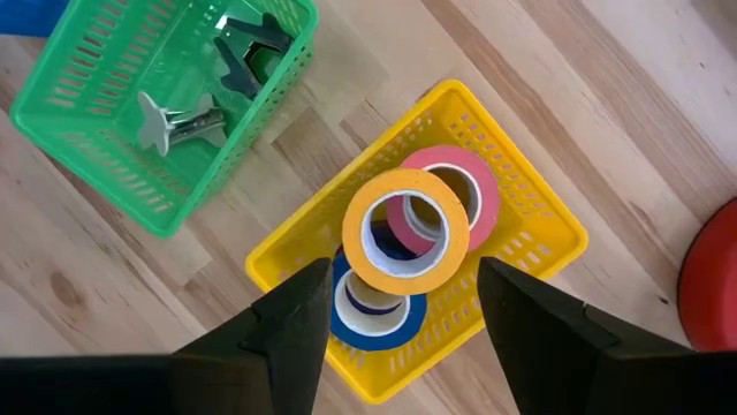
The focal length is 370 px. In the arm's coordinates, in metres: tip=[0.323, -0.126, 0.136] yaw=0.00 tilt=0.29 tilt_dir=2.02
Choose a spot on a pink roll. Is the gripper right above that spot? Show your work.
Pink roll: pixel (416, 232)
Spot straight below the gripper: (417, 226)
Gap right in the image ≈ -0.001 m
Gap up in the image ≈ -0.003 m
Image right, in the arm's axes = (cos(yaw), sin(yaw)) = (cos(0.00), sin(0.00)) = (1.000, 0.000)
Image up, in the arm's axes = (-sin(yaw), cos(yaw)) = (0.000, 1.000)
Move = gap right × image right + gap up × image up = -0.001 × (1.000, 0.000) + (-0.003) × (0.000, 1.000) = (-0.001, -0.003) m
New position = tip + move = (0.323, -0.126) + (-0.001, -0.003) = (0.322, -0.129) m
Length of the move = √((-0.001)² + (-0.003)²) = 0.003 m
Lined up (within 0.02 m)? 0.003 < 0.02, so yes
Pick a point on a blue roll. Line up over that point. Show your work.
Blue roll: pixel (372, 333)
Spot straight below the gripper: (417, 226)
Gap right in the image ≈ -0.025 m
Gap up in the image ≈ -0.062 m
Image right, in the arm's axes = (cos(yaw), sin(yaw)) = (cos(0.00), sin(0.00)) = (1.000, 0.000)
Image up, in the arm's axes = (-sin(yaw), cos(yaw)) = (0.000, 1.000)
Move = gap right × image right + gap up × image up = -0.025 × (1.000, 0.000) + (-0.062) × (0.000, 1.000) = (-0.025, -0.062) m
New position = tip + move = (0.323, -0.126) + (-0.025, -0.062) = (0.298, -0.188) m
Length of the move = √((-0.025)² + (-0.062)²) = 0.067 m
Already lined up (within 0.02 m)? 0.067 ≥ 0.02, so no
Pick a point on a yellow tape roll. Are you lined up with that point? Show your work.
Yellow tape roll: pixel (416, 276)
Spot straight below the gripper: (417, 226)
Gap right in the image ≈ 0.000 m
Gap up in the image ≈ -0.021 m
Image right, in the arm's axes = (cos(yaw), sin(yaw)) = (cos(0.00), sin(0.00)) = (1.000, 0.000)
Image up, in the arm's axes = (-sin(yaw), cos(yaw)) = (0.000, 1.000)
Move = gap right × image right + gap up × image up = 0.000 × (1.000, 0.000) + (-0.021) × (0.000, 1.000) = (0.000, -0.021) m
New position = tip + move = (0.323, -0.126) + (0.000, -0.021) = (0.323, -0.147) m
Length of the move = √(0.000² + (-0.021)²) = 0.021 m
Lined up (within 0.02 m)? 0.021 ≥ 0.02, so no
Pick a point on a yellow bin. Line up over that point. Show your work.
Yellow bin: pixel (538, 240)
Spot straight below the gripper: (417, 226)
Gap right in the image ≈ 0.070 m
Gap up in the image ≈ -0.011 m
Image right, in the arm's axes = (cos(yaw), sin(yaw)) = (cos(0.00), sin(0.00)) = (1.000, 0.000)
Image up, in the arm's axes = (-sin(yaw), cos(yaw)) = (0.000, 1.000)
Move = gap right × image right + gap up × image up = 0.070 × (1.000, 0.000) + (-0.011) × (0.000, 1.000) = (0.070, -0.011) m
New position = tip + move = (0.323, -0.126) + (0.070, -0.011) = (0.393, -0.137) m
Length of the move = √(0.070² + (-0.011)²) = 0.071 m
Already lined up (within 0.02 m)? 0.071 ≥ 0.02, so no
